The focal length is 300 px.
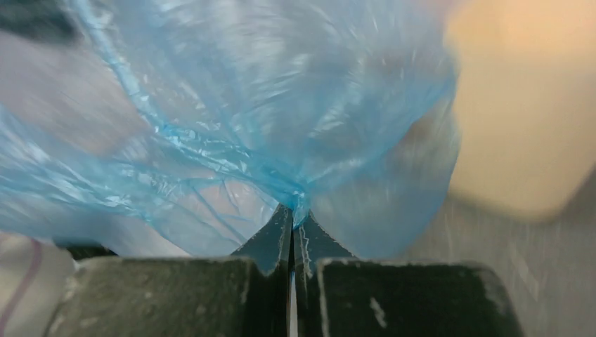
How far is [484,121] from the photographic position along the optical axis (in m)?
0.362

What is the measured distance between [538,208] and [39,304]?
0.845 meters

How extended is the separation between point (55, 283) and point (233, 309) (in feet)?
2.462

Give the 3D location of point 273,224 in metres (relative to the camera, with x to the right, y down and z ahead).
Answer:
(-0.008, 0.019, 0.105)

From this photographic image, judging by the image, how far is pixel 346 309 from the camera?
1.19 inches

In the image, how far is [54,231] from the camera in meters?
0.463

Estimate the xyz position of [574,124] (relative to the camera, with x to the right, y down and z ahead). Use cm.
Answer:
(28.1, -4.5, 30.5)

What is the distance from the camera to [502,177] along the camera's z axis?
0.406 m

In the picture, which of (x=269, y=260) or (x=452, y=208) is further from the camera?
(x=452, y=208)

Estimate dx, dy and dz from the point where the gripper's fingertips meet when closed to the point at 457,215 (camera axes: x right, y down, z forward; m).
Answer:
(0.259, 0.056, 0.332)

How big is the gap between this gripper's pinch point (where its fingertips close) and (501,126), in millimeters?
320

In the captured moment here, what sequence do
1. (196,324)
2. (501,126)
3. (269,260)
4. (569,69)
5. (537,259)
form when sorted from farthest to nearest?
1. (537,259)
2. (501,126)
3. (569,69)
4. (269,260)
5. (196,324)

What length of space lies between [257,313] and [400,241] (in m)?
0.471

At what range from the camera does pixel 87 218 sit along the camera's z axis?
491 mm

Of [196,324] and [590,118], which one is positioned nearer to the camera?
[196,324]

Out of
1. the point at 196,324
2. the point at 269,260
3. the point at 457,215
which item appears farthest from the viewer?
the point at 457,215

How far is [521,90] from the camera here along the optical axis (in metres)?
0.310

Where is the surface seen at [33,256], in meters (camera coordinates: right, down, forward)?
(-0.561, 0.186, 0.643)

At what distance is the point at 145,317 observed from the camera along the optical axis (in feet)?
0.098

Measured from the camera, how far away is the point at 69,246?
47.1 cm

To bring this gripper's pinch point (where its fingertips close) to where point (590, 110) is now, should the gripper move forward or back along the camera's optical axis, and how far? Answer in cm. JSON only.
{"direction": "forward", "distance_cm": 13.9}

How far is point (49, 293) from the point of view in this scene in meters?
0.569

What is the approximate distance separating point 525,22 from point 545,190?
0.236 meters

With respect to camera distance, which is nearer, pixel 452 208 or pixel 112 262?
pixel 112 262

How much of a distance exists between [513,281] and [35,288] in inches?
32.26

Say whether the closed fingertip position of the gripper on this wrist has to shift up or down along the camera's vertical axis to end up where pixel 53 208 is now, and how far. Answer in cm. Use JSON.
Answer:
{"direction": "down", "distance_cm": 4.6}

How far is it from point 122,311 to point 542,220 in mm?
564
